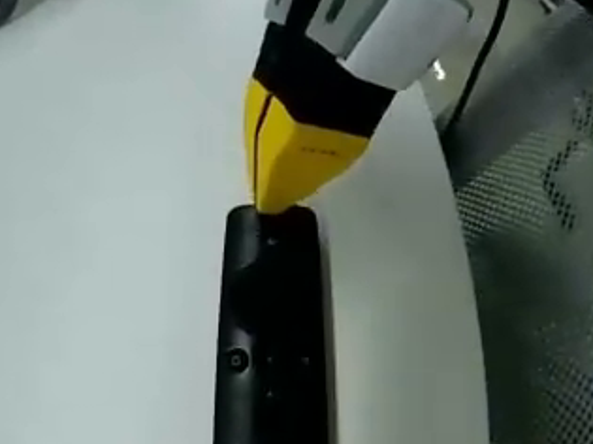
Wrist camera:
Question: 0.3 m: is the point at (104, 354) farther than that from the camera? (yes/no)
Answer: No.

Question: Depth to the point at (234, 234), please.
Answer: 0.160 m.

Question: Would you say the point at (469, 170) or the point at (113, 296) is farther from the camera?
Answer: The point at (469, 170).

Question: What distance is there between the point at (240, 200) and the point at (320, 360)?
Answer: 0.084 m.

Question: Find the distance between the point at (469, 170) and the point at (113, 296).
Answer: 0.195 m.

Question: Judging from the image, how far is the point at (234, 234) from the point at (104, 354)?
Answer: 0.071 m.

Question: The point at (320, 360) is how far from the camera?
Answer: 0.135 m.

